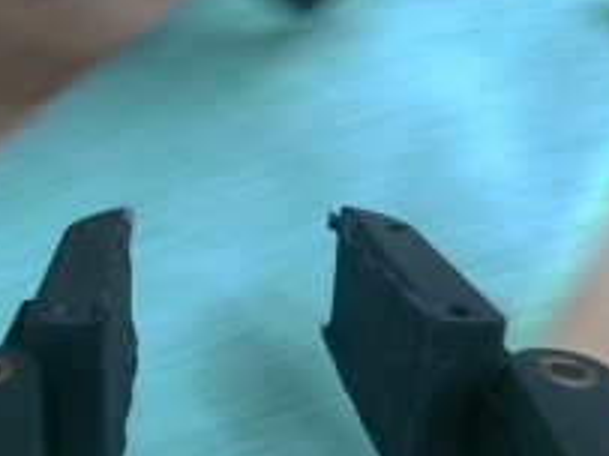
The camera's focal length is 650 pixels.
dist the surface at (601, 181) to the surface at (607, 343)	4.4cm
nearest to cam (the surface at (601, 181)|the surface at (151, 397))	the surface at (151, 397)
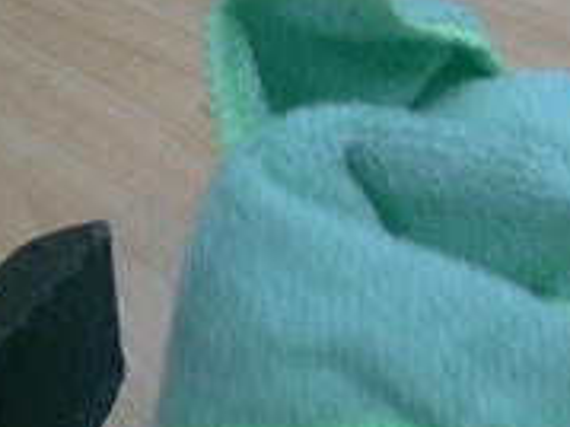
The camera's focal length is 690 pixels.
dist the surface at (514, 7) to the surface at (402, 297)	17.0cm
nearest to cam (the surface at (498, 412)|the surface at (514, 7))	the surface at (498, 412)
